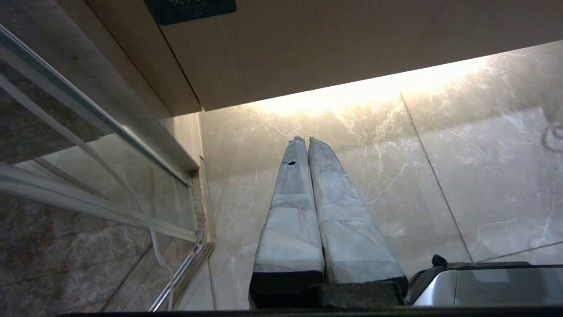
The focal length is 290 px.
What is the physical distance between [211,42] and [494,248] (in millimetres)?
726

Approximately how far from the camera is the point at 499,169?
709 millimetres

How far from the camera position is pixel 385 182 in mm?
701

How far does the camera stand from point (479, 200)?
0.680 meters

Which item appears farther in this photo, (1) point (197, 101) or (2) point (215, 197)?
(2) point (215, 197)

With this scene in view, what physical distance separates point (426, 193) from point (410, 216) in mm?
74

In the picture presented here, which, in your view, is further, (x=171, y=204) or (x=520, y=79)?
(x=520, y=79)

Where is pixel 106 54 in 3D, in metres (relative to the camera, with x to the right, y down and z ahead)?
(-0.201, -0.124, 0.325)

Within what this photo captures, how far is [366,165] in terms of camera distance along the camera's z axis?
2.358 ft

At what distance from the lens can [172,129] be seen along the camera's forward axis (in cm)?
51.3

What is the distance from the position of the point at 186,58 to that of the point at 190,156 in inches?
9.49

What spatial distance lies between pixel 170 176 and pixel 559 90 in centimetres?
105.3

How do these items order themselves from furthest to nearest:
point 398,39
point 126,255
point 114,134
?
1. point 126,255
2. point 398,39
3. point 114,134

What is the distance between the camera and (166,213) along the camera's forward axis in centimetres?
47.9

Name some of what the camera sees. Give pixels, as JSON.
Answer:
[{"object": "thin white cord", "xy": [156, 248]}]

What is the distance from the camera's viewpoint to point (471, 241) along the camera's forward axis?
0.646 metres

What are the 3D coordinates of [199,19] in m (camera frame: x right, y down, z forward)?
(-0.103, -0.179, 0.356)

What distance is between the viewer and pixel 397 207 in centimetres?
67.8
